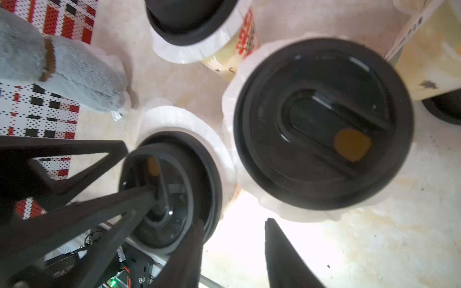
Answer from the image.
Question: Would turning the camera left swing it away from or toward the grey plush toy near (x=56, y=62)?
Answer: toward

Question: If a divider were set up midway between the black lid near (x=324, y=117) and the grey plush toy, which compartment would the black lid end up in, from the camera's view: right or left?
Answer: right

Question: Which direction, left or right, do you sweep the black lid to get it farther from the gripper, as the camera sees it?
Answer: right

